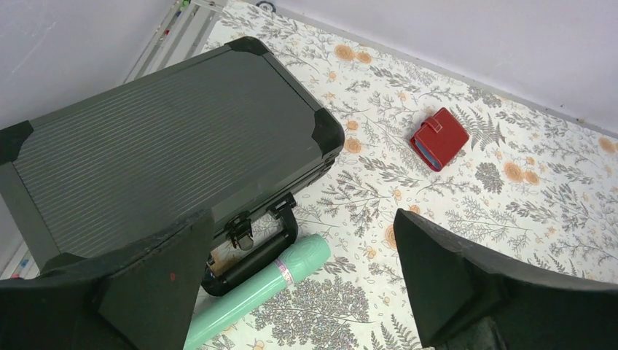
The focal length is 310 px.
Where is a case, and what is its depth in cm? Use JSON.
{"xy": [211, 136], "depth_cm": 34.7}
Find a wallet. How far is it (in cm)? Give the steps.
Pixel: (439, 140)
Opposite edges: (423, 123), (454, 155)
Span in pixels = √((454 - 423)² + (155 - 123)²) = 45 px
Physical span ≈ 7.9 cm
Depth = focal length · physical span / span in pixels = 310 · 7.9 / 45 = 54.4 cm
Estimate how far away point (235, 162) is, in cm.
33.7
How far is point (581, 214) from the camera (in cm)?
58.1
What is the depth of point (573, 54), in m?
0.579
